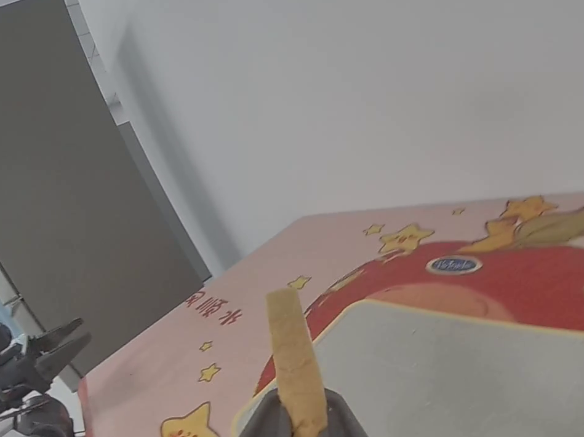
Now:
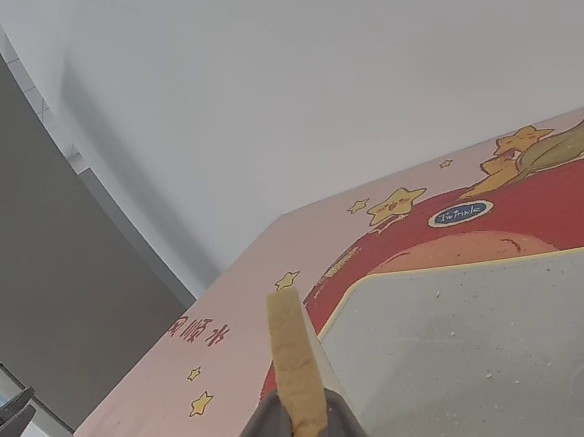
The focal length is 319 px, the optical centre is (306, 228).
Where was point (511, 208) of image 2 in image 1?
[495, 273]
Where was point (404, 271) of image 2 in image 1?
[394, 304]
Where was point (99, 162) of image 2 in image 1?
[141, 123]
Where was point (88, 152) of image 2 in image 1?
[132, 110]
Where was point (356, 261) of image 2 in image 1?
[359, 282]
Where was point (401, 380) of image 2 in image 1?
[368, 390]
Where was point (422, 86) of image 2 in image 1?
[453, 137]
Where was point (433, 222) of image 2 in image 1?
[430, 266]
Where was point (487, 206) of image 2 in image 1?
[477, 265]
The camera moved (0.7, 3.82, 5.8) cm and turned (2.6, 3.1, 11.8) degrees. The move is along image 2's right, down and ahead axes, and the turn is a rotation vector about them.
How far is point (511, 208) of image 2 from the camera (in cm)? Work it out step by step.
In image 1: (495, 273)
Lens distortion: too large to triangulate
Estimated depth ≈ 24.0 cm
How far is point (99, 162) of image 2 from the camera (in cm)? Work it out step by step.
In image 1: (141, 123)
Lens distortion: too large to triangulate
Estimated depth ≈ 106.5 cm
